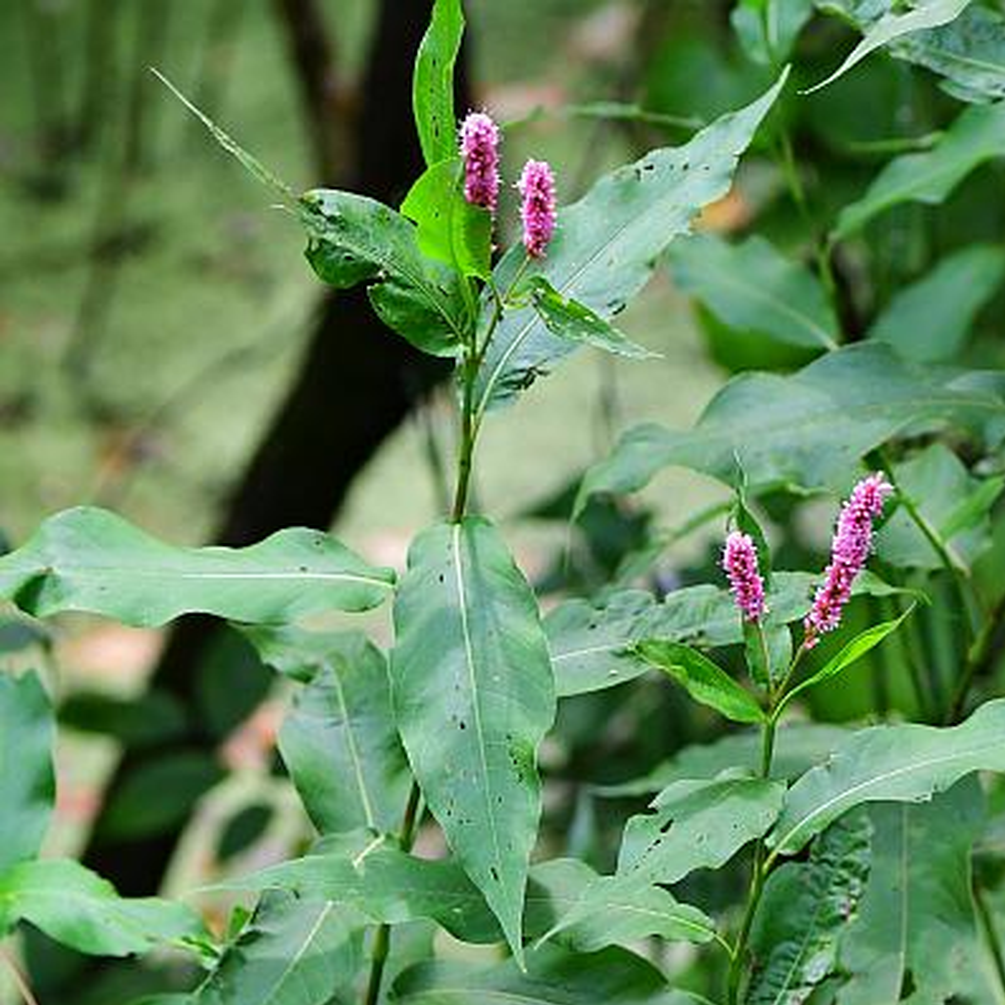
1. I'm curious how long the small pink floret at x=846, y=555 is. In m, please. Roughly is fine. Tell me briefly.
Looks like 0.05 metres.
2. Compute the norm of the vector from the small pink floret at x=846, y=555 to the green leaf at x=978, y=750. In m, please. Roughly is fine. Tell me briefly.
Estimated: 0.07 metres.
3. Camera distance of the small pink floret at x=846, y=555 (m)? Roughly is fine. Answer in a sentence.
That's 0.98 metres.
